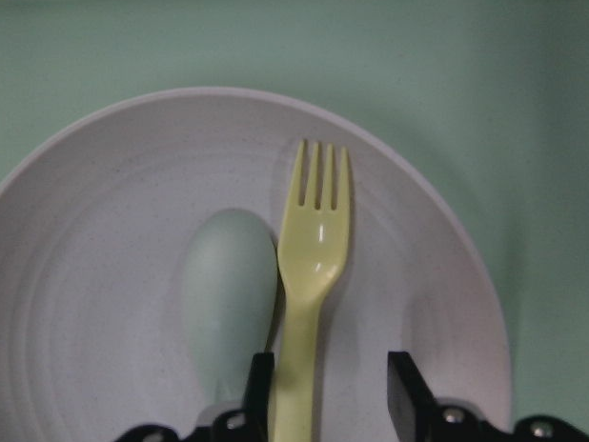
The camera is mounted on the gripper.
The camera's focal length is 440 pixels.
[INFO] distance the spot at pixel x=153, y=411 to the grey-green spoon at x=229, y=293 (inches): 2.4
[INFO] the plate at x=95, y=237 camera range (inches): 6.8
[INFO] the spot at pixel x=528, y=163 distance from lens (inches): 6.5
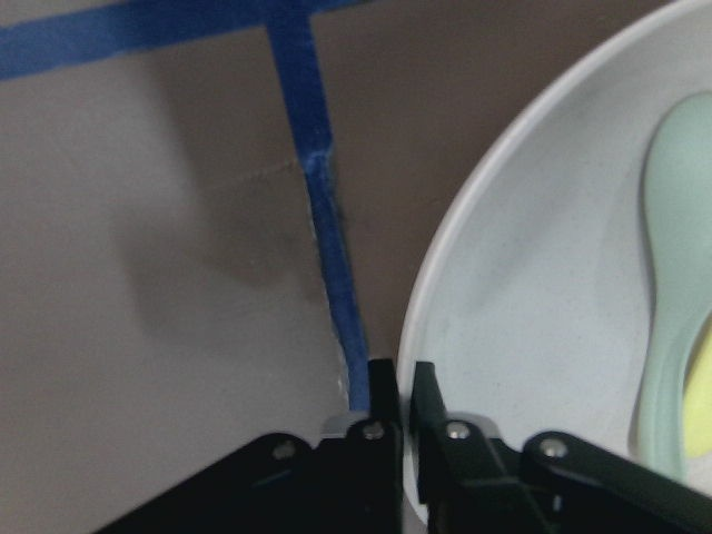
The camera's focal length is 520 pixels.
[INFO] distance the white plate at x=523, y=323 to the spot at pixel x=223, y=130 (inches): 4.5
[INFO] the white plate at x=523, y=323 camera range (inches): 6.9
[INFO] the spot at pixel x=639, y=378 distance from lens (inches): 7.9
